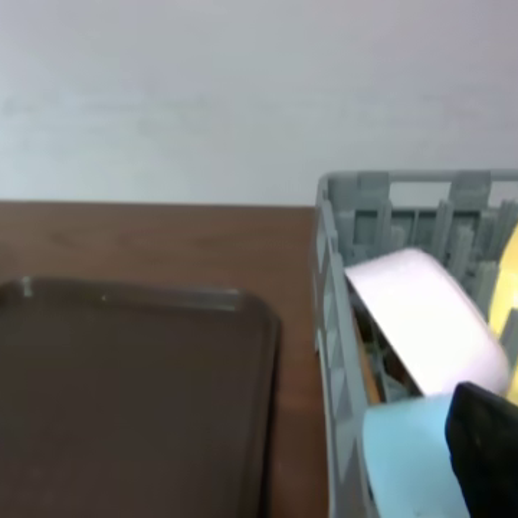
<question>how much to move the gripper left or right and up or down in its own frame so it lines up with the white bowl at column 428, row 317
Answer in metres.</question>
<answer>Move the gripper 0.118 m to the right and 0.062 m down.</answer>
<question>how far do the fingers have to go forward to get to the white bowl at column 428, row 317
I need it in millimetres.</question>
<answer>144 mm more.</answer>
